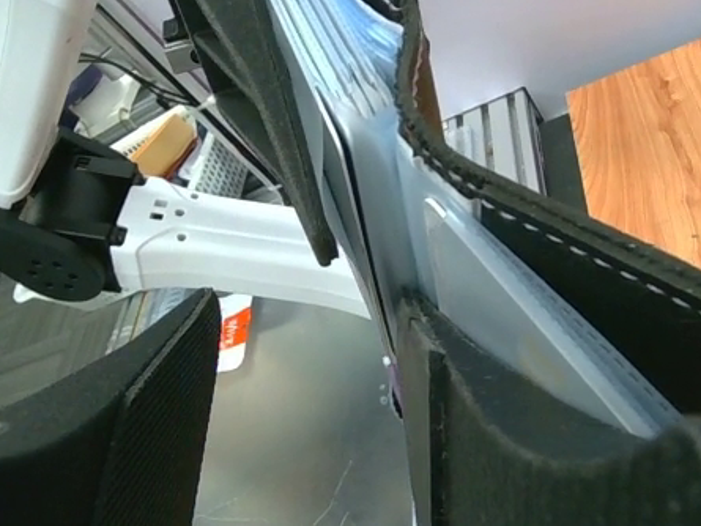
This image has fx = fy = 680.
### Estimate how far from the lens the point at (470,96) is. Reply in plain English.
In camera coordinates, the point at (470,96) has a depth of 28 inches.

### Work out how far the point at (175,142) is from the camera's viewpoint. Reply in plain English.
The distance from the camera to the point at (175,142) is 35 inches.

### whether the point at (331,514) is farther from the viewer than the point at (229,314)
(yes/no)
No.

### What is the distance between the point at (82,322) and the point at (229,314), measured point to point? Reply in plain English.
The estimated distance from the point at (229,314) to the point at (82,322) is 86 inches.

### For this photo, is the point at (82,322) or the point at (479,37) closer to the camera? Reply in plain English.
Measured from the camera, the closer of the point at (82,322) and the point at (479,37) is the point at (479,37).

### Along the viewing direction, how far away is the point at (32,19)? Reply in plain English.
The camera is separated from the point at (32,19) by 11 inches.

